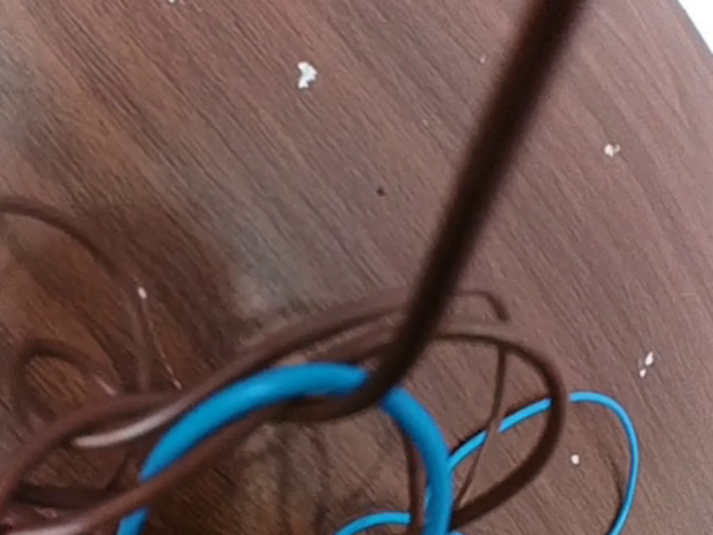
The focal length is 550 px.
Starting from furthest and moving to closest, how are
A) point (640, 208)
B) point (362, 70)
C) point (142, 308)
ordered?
point (640, 208), point (362, 70), point (142, 308)

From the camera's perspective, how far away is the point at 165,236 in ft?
0.306

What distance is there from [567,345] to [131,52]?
0.115 m

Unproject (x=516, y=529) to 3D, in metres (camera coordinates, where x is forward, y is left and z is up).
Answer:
(0.112, -0.037, -0.059)

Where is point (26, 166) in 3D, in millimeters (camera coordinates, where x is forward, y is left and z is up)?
(85, 58, 19)

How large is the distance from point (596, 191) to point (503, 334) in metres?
0.051

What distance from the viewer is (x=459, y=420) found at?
0.361ft

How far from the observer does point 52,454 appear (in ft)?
0.253

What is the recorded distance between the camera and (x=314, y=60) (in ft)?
0.359

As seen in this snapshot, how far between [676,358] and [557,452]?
0.054 metres

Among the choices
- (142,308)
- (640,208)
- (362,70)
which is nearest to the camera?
(142,308)

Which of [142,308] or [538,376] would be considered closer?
[142,308]

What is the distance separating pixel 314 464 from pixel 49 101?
8.4 cm

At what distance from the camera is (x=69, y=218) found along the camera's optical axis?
87mm

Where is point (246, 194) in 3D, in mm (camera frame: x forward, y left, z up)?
(100, 20, 14)

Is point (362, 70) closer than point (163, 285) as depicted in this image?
No

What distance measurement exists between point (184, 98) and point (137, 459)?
66mm

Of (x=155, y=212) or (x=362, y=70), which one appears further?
(x=362, y=70)

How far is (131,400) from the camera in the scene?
8.4cm

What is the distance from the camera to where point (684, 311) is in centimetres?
14.5

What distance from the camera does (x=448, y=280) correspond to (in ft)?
0.362

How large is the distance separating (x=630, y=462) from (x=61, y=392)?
5.34 inches

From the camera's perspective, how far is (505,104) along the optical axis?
0.127 m
